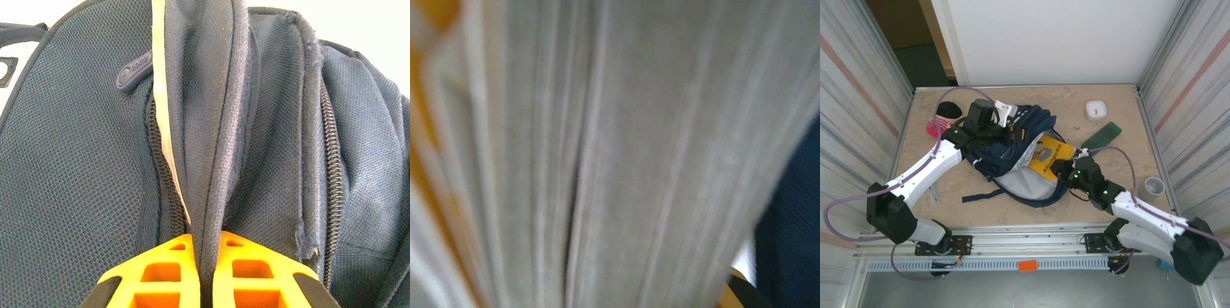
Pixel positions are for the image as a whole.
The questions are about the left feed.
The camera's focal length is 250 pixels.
<question>Depth of the surface at (249, 175) from the viewer?
(A) 9.9 cm
(B) 18.2 cm
(C) 33.6 cm</question>
<answer>A</answer>
<question>Tell me how far it is between the surface at (195, 232) and the surface at (156, 162).
(A) 14.4 cm
(B) 4.3 cm
(C) 6.4 cm
(D) 9.6 cm</question>
<answer>B</answer>
<question>What distance separates the surface at (266, 73) from the camera?
(A) 2.4 cm
(B) 5.0 cm
(C) 10.1 cm</question>
<answer>C</answer>
<question>What's the camera depth reading for the surface at (283, 123)?
(A) 15.6 cm
(B) 5.4 cm
(C) 9.2 cm
(D) 3.2 cm</question>
<answer>C</answer>
<question>Guess how far the surface at (339, 124) is from the lens.
(A) 6.3 cm
(B) 10.1 cm</question>
<answer>B</answer>
<question>Measure how far the surface at (339, 124) and the surface at (249, 175) are from each other.
(A) 4.3 cm
(B) 2.6 cm</question>
<answer>A</answer>
